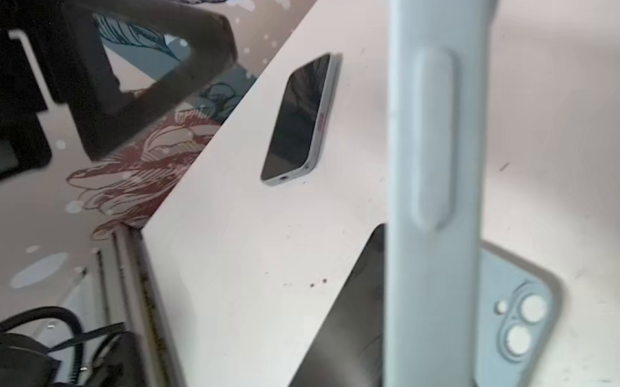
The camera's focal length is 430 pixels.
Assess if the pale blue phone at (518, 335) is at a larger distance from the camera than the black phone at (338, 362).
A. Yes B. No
B
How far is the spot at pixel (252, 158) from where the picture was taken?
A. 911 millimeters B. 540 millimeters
B
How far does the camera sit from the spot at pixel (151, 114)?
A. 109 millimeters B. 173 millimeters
B
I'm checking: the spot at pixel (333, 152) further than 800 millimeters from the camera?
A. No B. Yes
A
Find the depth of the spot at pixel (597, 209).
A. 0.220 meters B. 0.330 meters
A
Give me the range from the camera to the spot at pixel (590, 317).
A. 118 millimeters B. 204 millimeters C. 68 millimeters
B
